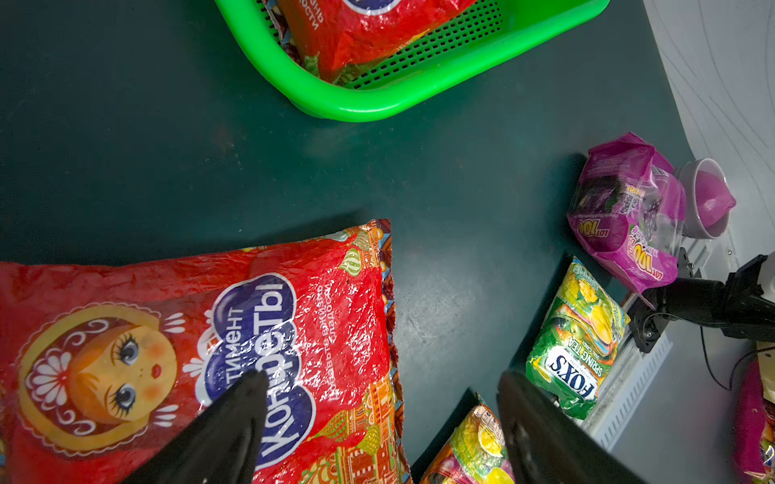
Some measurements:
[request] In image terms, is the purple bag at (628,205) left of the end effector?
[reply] Nope
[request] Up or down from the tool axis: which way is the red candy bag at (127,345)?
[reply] Down
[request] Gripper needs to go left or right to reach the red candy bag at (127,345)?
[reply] Left
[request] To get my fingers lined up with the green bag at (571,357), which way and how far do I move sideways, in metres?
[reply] 0.221 metres right
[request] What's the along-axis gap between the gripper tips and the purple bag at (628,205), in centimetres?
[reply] 23.1 centimetres
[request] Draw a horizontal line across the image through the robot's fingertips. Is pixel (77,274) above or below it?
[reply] Above
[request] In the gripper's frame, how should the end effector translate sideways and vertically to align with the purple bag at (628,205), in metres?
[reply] 0.283 metres right / 0.025 metres down
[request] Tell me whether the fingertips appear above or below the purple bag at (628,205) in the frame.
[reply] Below
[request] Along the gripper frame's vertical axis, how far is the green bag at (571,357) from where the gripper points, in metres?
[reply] 0.176 metres down
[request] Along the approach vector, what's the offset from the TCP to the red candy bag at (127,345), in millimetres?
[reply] 42 millimetres
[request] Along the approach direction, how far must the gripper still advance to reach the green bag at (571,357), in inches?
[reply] 6.4 inches
